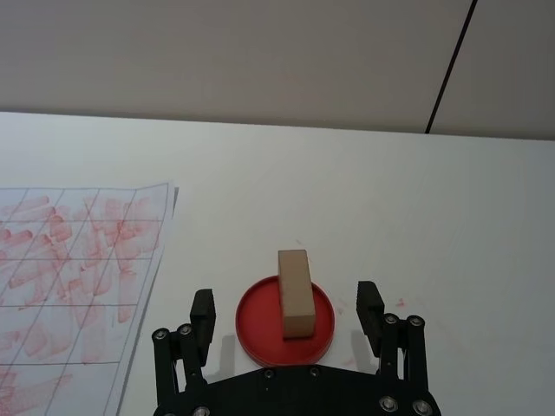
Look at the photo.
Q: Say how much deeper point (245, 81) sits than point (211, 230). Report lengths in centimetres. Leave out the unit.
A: 6.8
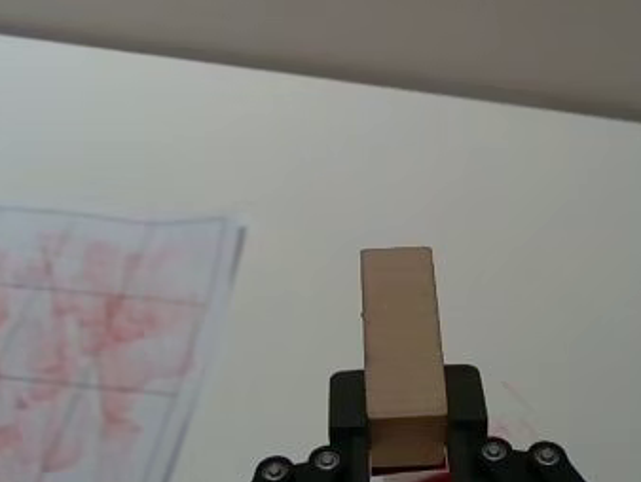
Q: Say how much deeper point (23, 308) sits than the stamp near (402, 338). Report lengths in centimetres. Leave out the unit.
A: 12.2
